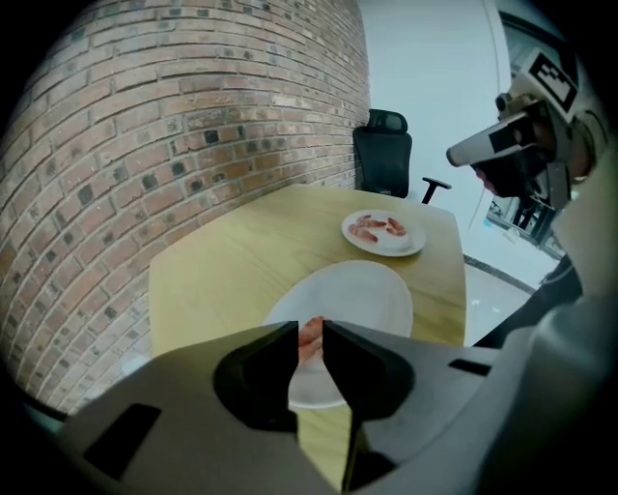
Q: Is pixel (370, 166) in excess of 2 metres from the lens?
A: No.
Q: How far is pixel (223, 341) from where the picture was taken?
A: 0.07 metres.
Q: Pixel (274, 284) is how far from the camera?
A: 0.19 metres.
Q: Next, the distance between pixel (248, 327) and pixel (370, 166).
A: 1.16 metres.
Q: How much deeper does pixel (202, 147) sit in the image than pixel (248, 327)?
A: 0.16 metres.
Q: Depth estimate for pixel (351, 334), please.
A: 0.08 metres.
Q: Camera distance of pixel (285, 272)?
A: 0.21 metres.
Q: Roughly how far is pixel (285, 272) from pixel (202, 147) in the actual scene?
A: 0.44 metres.
